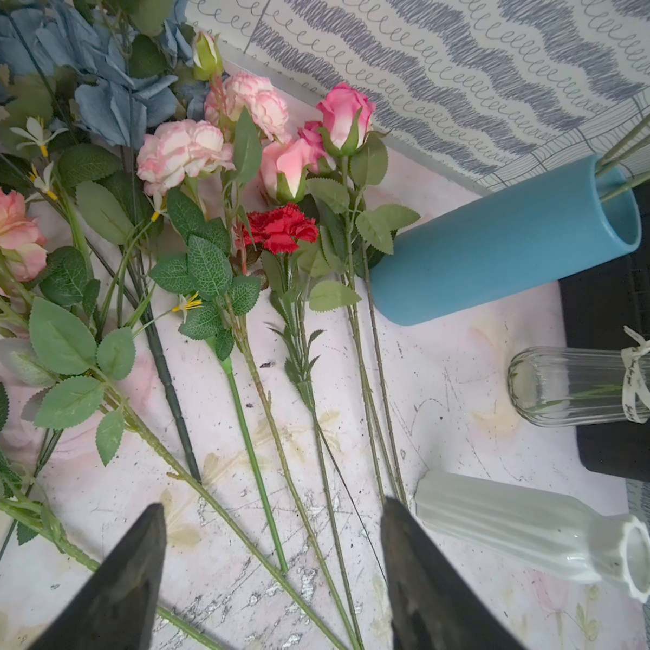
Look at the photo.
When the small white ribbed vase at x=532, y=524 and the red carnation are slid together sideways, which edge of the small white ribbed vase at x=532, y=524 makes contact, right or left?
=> Left
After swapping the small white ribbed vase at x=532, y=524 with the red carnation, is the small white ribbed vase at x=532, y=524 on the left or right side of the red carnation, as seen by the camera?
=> Left
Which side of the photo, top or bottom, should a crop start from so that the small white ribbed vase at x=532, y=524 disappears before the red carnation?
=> Bottom
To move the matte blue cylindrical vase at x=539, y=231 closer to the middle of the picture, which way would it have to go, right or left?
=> Left
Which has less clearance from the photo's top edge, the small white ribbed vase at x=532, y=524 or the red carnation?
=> The red carnation
